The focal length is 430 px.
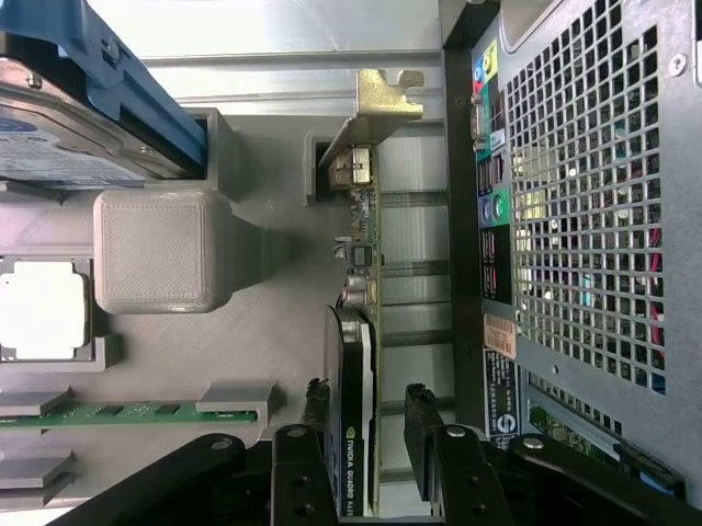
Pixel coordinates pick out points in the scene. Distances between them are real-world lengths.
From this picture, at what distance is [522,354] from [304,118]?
16.3cm

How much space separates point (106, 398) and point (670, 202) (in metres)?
0.26

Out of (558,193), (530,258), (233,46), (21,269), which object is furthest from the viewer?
(233,46)

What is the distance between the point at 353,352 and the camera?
163 millimetres

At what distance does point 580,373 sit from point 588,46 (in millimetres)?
104

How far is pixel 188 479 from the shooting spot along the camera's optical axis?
84 mm

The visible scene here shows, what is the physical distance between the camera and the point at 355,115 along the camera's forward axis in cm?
12.0

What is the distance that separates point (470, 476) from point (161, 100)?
14.4cm

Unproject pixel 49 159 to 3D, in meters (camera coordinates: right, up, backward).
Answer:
(-0.111, 0.040, -0.158)

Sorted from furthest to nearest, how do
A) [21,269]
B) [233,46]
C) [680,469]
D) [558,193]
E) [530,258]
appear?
[233,46], [21,269], [530,258], [558,193], [680,469]

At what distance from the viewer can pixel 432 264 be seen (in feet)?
0.80

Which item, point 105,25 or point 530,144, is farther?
point 530,144

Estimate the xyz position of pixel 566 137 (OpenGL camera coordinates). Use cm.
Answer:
(7.3, 4.4, -14.5)

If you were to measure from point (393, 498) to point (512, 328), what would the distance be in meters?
0.13

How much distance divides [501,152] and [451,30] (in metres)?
0.07

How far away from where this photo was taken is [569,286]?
5.81 inches

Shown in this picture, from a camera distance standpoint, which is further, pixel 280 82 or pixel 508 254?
pixel 280 82

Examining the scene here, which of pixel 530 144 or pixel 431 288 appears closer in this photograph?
pixel 530 144

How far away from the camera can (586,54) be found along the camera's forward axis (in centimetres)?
13.1

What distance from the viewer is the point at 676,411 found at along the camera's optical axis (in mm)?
102

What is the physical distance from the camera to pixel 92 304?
22.2 centimetres

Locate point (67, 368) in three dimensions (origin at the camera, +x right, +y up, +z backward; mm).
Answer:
(-146, -52, -220)

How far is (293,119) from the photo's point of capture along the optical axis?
23.6cm
